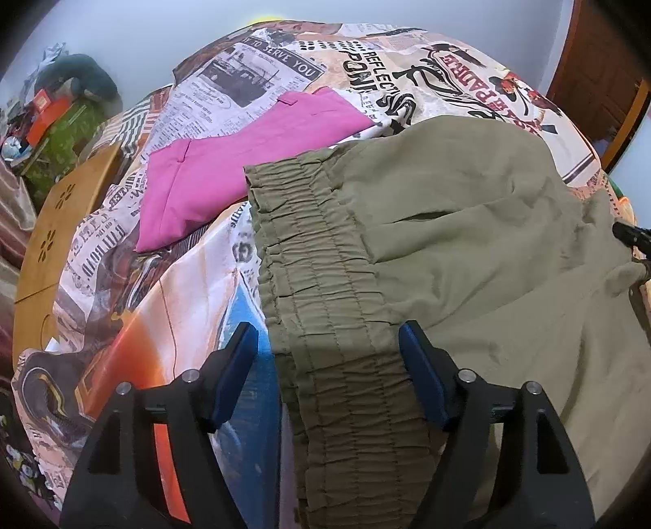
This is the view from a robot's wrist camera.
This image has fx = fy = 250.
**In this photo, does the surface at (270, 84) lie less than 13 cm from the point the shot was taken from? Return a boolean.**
False

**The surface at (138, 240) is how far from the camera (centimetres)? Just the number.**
18.6

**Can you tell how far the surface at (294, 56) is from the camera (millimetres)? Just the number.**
308

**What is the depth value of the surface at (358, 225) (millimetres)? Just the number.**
131

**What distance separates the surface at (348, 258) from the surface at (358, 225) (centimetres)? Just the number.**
2.1

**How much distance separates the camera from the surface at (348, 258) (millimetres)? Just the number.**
121

